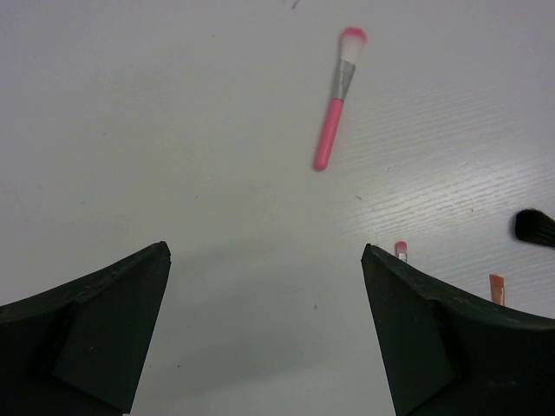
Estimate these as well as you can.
If you cut out the small pink brush seen at (353, 36) and the black brush seen at (534, 227) and pasted them in a row keeping their left-to-right order, which would be leftmost, the small pink brush seen at (353, 36) or the black brush seen at (534, 227)? -> the small pink brush
Always grabbing the leftmost remaining item in view, which of the black brush seen at (534, 227) or the small pink brush seen at (353, 36) gets picked second? -> the black brush
